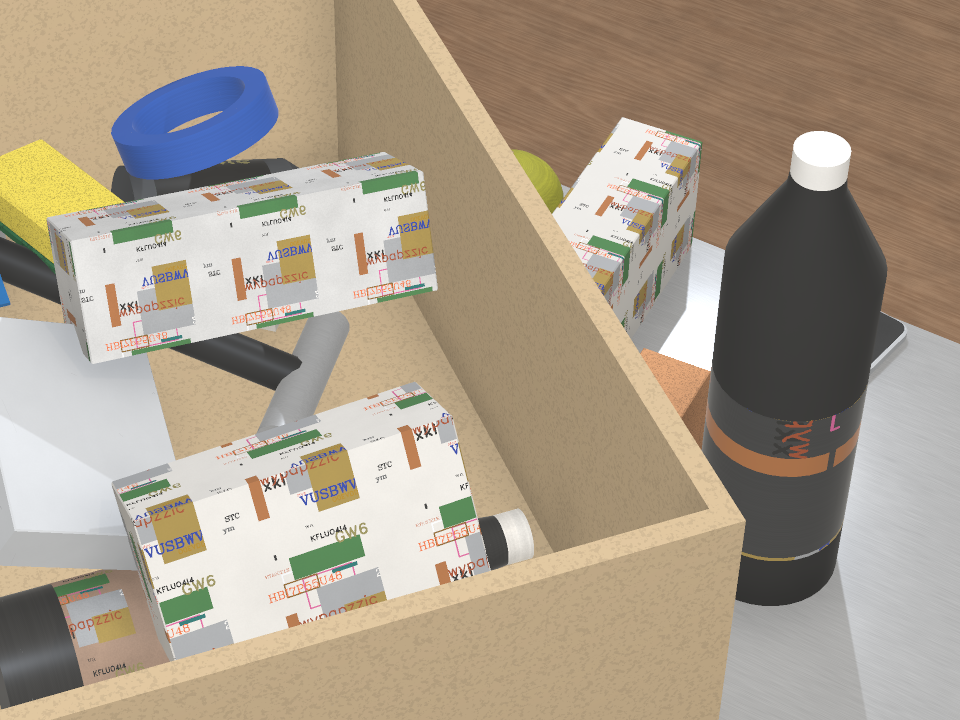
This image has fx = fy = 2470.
What's the z-distance of the bottle at column 794, row 371 from the camera in m? 1.3 m.
From where this photo was taken, how far away is the surface at column 380, row 497 in m? 1.3 m.
How far are the box at column 242, row 255 and the bottle at column 794, row 371 from each other in m? 0.3 m.
camera to the box at column 242, row 255 distance pls
Answer in m. 1.4 m.
The surface at column 751, row 34 — depth in m? 3.4 m.
